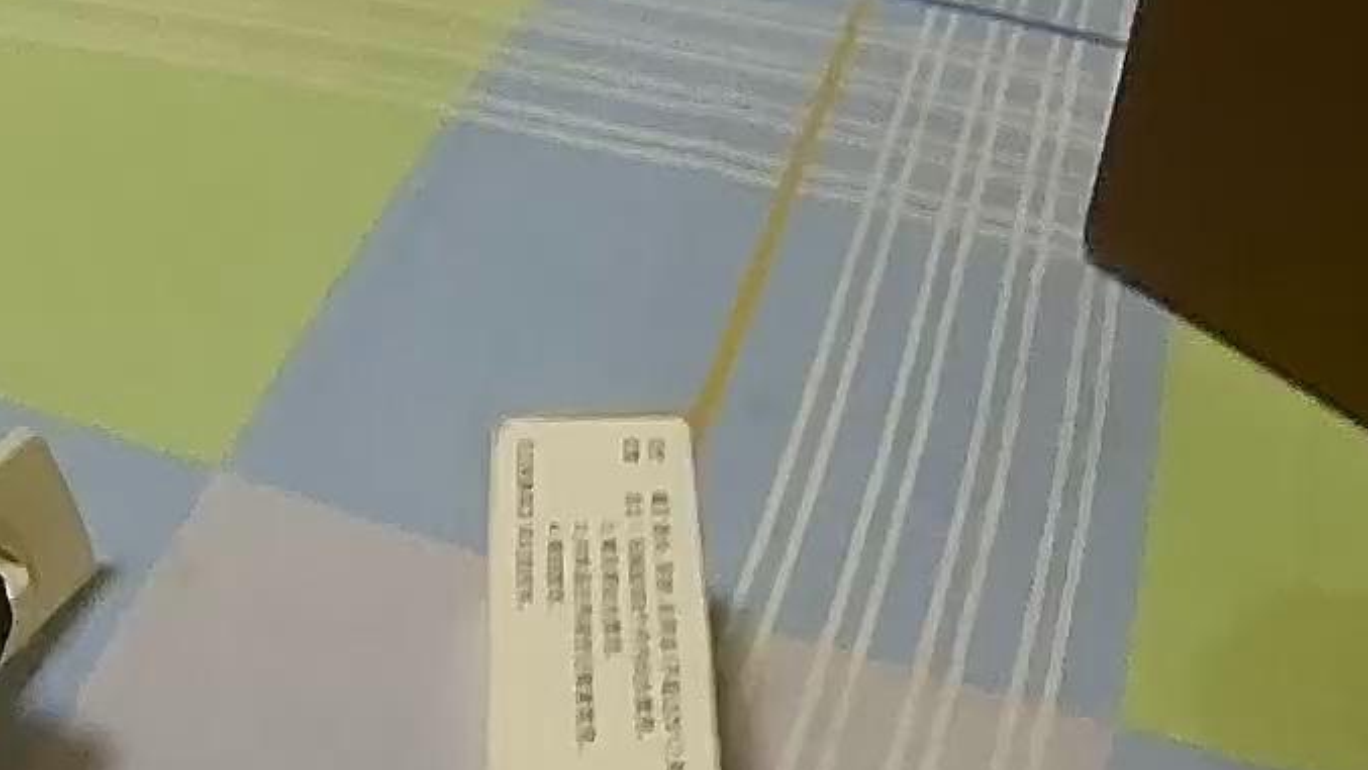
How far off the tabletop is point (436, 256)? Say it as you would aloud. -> Zero inches
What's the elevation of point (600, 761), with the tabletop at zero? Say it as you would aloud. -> Two inches
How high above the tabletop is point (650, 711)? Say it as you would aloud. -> Two inches
